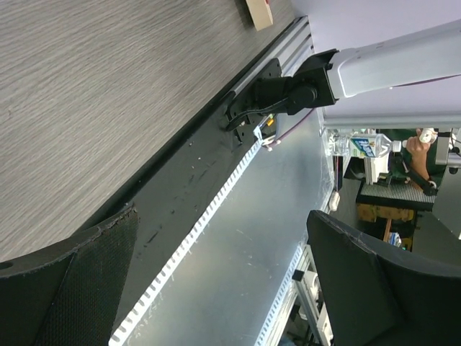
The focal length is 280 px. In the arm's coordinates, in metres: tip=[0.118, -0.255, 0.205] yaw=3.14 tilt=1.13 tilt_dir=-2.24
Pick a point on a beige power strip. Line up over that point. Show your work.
Beige power strip: at (261, 19)
Where the gripper would land: (60, 183)
Offset right in the image ≈ 0.315 m
Offset up in the image ≈ 0.250 m
Image right, in the arm's axes = (cos(yaw), sin(yaw)) = (cos(3.14), sin(3.14)) = (-1.000, 0.002)
Image up, in the arm's axes = (-sin(yaw), cos(yaw)) = (-0.002, -1.000)
Move = offset right × image right + offset up × image up = 0.315 × (-1.000, 0.002) + 0.250 × (-0.002, -1.000) = (-0.316, -0.249) m
Goal = tip + move = (0.118, -0.255) + (-0.316, -0.249) = (-0.198, -0.504) m
Distance to move = √((-0.316)² + (-0.249)²) = 0.402 m
Lined up already (within 0.02 m)? 0.402 ≥ 0.02, so no
